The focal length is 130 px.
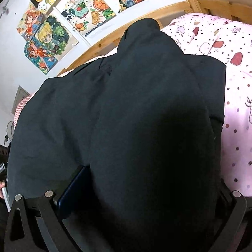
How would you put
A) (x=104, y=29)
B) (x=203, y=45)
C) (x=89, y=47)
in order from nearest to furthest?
(x=203, y=45) < (x=104, y=29) < (x=89, y=47)

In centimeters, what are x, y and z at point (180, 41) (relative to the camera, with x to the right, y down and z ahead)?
(7.7, -12.8, 14.9)

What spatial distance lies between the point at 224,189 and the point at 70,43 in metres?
1.032

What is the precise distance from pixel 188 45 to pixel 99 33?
0.763 meters

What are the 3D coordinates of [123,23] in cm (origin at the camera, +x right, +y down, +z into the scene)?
(-3.9, -61.4, 59.4)

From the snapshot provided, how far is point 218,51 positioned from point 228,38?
34 millimetres

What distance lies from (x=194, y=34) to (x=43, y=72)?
1.236 m

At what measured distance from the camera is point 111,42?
66.3 cm

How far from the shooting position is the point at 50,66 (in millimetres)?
884

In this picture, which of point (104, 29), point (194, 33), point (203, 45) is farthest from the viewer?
point (104, 29)

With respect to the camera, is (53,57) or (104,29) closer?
(104,29)

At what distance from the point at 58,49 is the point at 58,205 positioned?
3.474 ft

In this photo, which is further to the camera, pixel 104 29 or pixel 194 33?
pixel 104 29

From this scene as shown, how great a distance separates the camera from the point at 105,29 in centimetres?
63.5

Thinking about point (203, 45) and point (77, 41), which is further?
point (77, 41)

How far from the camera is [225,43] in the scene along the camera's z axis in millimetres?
93

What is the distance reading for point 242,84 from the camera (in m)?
0.068

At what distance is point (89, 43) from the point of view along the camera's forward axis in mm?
724

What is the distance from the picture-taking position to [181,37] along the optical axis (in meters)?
0.152

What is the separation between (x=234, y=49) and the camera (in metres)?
0.082

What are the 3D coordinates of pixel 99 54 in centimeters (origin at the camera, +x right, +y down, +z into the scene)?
(-19.2, -47.4, 75.3)

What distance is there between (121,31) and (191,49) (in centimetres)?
65.5

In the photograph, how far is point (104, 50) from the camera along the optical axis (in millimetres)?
721
